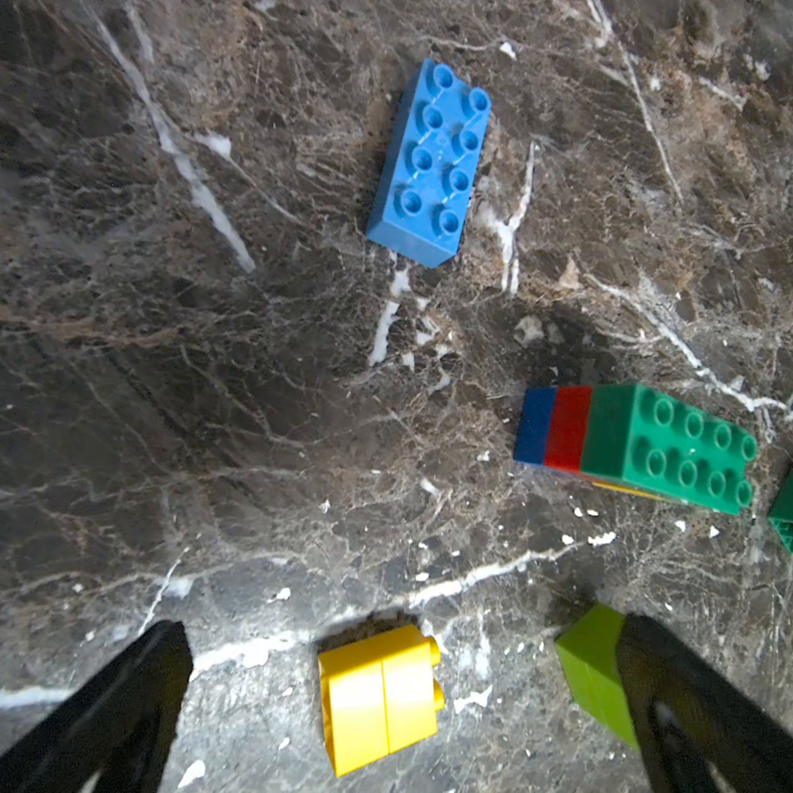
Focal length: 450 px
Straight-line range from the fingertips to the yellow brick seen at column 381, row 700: 79 mm.
